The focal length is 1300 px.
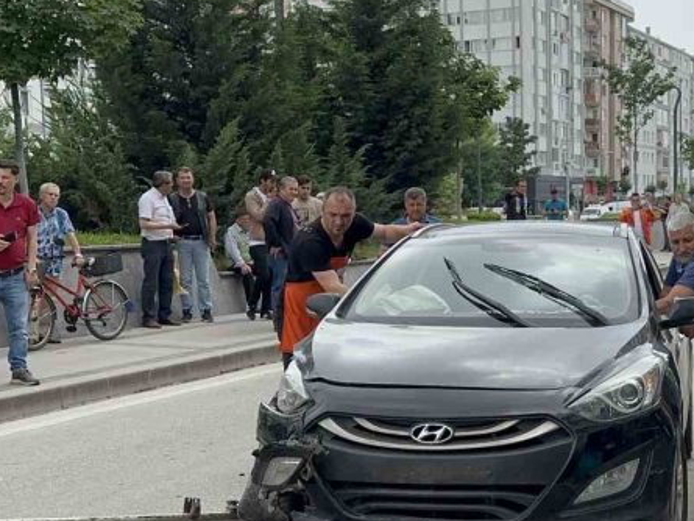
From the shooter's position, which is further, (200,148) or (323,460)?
(200,148)

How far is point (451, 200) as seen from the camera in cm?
3411

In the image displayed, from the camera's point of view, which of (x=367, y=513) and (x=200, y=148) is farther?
(x=200, y=148)

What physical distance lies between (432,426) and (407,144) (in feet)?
73.3

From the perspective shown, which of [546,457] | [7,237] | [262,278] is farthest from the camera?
[262,278]

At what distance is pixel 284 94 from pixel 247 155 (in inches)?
64.4

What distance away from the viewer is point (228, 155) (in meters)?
21.0

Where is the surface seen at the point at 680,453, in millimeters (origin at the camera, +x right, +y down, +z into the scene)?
(1462, 844, 5559)

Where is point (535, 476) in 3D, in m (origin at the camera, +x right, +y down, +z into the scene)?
(0.73, 0.84, 4.95)

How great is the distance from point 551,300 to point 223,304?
43.2ft

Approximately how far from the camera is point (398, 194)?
26990 mm

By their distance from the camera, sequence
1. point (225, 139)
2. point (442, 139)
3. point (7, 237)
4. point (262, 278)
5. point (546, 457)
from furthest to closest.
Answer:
point (442, 139) → point (225, 139) → point (262, 278) → point (7, 237) → point (546, 457)

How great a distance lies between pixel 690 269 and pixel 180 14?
53.5ft

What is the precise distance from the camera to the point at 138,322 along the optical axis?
17.3 m

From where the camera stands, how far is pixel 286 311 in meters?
8.25

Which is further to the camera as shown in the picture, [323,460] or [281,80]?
[281,80]

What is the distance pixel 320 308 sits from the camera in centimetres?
683

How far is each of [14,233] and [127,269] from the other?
586 cm

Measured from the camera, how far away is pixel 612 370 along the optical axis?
5.36m

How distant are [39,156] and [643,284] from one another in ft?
57.8

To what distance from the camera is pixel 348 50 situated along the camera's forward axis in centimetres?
2732

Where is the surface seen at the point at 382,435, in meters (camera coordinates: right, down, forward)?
(0.14, 0.70, 5.16)

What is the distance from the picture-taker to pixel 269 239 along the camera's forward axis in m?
14.7
